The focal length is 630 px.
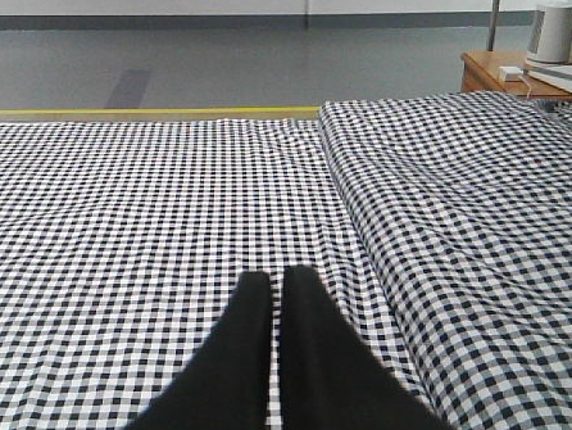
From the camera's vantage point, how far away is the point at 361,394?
0.079 metres

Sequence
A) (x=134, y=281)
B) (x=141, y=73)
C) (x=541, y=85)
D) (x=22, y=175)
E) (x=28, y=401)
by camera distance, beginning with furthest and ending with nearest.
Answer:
(x=141, y=73), (x=541, y=85), (x=22, y=175), (x=134, y=281), (x=28, y=401)

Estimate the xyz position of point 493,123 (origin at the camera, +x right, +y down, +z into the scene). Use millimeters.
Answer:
(409, -180, 1254)

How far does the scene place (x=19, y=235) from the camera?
1.024m

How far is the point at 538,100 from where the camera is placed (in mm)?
1447

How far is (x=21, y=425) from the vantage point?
0.689 metres

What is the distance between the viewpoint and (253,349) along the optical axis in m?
0.089

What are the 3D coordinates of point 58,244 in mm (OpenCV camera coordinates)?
(-356, 46, 999)

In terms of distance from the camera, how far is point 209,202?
112.6 cm

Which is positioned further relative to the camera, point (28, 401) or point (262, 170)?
point (262, 170)

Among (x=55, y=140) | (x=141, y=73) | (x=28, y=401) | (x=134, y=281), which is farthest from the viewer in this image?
(x=141, y=73)

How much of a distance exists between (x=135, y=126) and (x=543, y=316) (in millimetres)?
1002

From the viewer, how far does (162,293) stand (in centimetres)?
89.9

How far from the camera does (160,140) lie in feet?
4.477

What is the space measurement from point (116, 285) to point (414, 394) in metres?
0.434

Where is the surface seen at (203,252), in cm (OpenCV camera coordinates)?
(-12.8, 5.7, 99.0)

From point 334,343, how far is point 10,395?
0.726m

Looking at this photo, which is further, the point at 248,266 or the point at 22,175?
the point at 22,175

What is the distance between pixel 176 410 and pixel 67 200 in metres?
1.111

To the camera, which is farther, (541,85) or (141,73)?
(141,73)

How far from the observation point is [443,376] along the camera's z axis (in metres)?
0.706

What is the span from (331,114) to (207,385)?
132.1cm

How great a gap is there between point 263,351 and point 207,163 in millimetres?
1187
